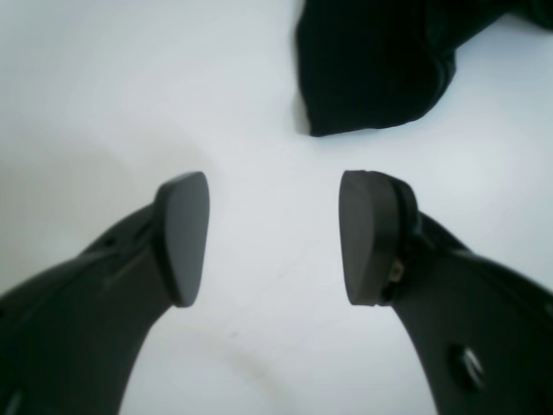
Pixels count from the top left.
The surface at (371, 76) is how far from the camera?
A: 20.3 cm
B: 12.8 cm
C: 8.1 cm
A
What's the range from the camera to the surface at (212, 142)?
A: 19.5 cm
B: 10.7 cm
A
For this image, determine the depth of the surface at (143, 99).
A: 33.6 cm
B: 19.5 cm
B
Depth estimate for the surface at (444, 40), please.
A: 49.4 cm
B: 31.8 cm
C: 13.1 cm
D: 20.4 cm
D
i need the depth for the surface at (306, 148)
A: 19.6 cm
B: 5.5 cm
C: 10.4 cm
A
